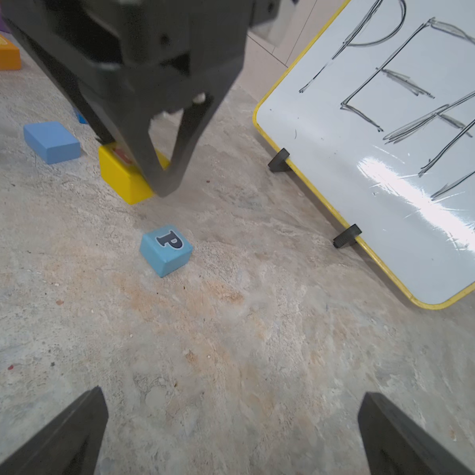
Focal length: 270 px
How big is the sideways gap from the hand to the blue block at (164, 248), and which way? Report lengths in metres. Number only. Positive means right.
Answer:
-0.051
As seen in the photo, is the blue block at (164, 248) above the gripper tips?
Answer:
yes
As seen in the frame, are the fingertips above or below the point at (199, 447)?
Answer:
above
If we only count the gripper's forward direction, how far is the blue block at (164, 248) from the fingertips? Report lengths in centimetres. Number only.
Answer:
11.9
